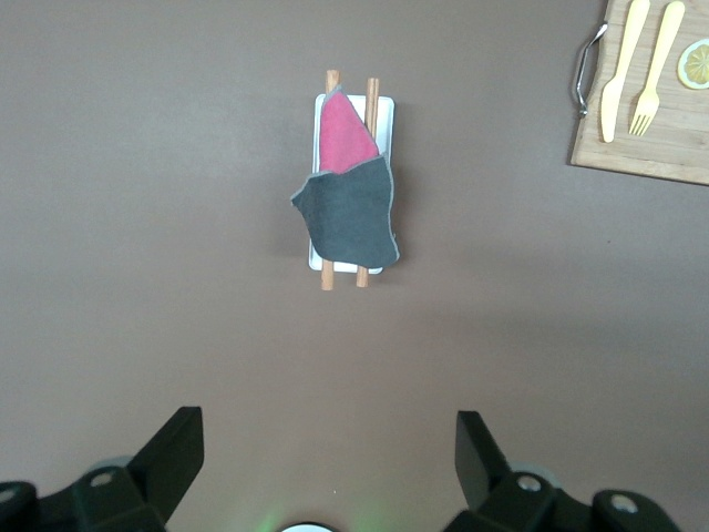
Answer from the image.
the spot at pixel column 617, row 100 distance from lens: 556 mm.
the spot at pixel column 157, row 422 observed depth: 681 mm.
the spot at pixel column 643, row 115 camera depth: 557 mm.
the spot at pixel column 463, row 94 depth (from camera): 579 mm.
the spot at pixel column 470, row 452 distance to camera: 132 mm.
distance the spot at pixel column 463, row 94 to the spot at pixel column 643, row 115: 234 mm.
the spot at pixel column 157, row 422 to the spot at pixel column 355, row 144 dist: 538 mm.
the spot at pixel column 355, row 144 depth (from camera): 474 mm.
